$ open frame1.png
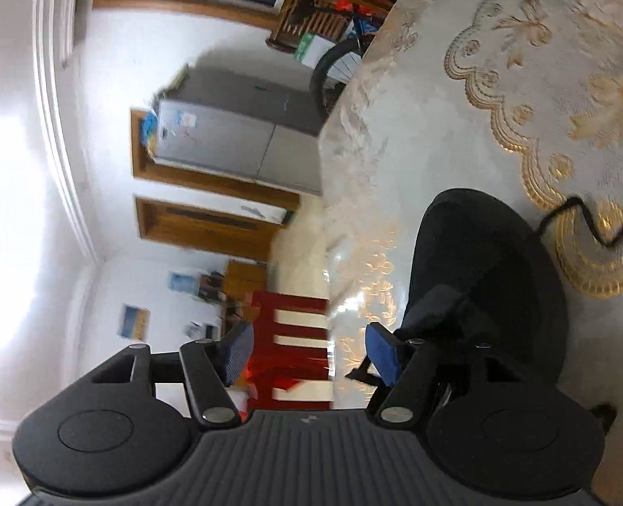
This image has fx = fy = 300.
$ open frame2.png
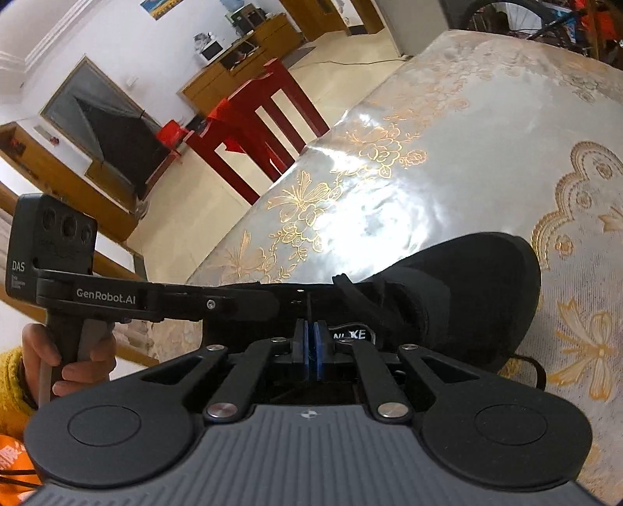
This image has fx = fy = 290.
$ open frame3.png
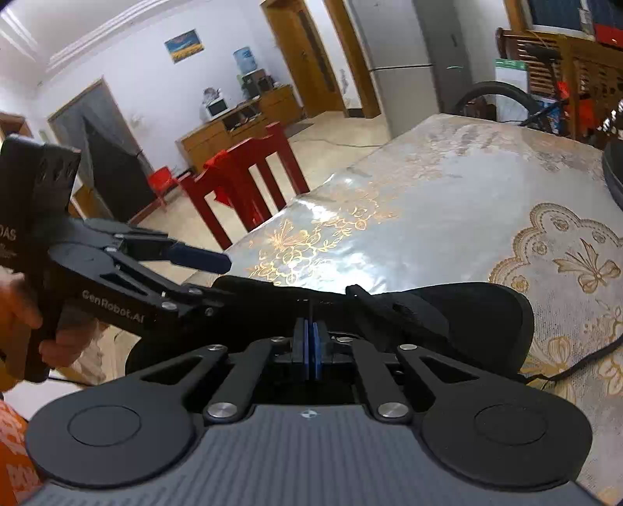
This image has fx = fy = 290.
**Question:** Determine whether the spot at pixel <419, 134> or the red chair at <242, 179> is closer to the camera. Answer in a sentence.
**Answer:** The spot at pixel <419, 134> is closest.

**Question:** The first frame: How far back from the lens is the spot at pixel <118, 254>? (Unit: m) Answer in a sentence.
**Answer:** I'd say 3.67m.

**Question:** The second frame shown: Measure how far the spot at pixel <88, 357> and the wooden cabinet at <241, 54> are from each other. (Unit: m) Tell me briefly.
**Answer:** 3.75m

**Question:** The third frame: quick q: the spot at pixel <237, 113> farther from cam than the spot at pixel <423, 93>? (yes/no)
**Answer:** yes

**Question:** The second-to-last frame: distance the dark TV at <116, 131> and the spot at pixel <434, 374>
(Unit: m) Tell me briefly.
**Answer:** About 3.77m.

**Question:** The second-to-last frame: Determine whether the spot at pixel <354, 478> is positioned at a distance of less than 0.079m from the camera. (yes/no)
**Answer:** yes

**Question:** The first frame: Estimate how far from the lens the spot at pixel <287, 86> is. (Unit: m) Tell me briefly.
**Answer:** 2.10m, roughly.

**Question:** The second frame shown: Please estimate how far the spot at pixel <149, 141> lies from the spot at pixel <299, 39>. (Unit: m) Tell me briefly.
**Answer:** About 2.30m, straight-line.

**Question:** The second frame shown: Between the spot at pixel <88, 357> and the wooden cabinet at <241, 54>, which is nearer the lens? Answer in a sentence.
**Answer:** The spot at pixel <88, 357> is closer to the camera.

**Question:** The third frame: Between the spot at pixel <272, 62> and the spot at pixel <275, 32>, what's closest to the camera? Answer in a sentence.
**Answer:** The spot at pixel <275, 32> is closest.

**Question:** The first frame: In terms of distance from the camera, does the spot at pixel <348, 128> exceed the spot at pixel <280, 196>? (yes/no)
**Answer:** no

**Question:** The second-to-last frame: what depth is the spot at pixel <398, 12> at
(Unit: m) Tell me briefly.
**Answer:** Depth: 1.37m.

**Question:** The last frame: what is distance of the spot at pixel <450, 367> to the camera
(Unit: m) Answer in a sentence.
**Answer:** It's roughly 0.07m from the lens.

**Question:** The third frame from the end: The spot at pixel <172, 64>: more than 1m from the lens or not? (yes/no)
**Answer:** yes

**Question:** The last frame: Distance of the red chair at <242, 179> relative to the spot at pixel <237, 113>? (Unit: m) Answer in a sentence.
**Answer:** That's roughly 3.02m.

